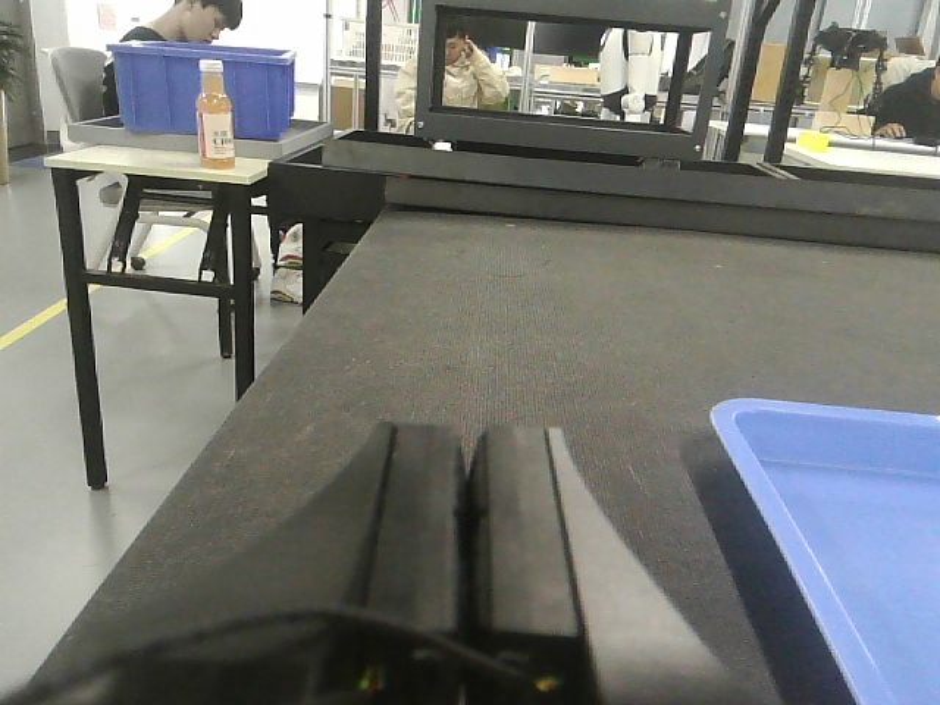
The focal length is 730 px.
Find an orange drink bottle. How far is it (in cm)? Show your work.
Location: (218, 110)
Edges: (212, 60), (217, 167)
Size in pixels = sqrt((217 - 212)^2 + (167 - 60)^2) = 107 px
Physical size: about 18.1 cm
Distance = focal length * physical size / size in pixels = 730 * 18.1 / 107 = 123.5 cm
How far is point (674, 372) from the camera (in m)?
0.547
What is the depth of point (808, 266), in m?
0.874
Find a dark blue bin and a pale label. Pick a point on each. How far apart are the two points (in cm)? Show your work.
Dark blue bin: at (162, 85), depth: about 138.1 cm
Pale label: at (218, 144), depth: about 129.6 cm
Gap in the image plane: about 18.5 cm
Depth gap = 138.1 - 129.6 = 8.5 cm
Straight-line distance = sqrt(gap in the image plane^2 + depth gap^2) = sqrt(18.5^2 + 8.5^2) = 20.4 cm
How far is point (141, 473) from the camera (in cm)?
181.6
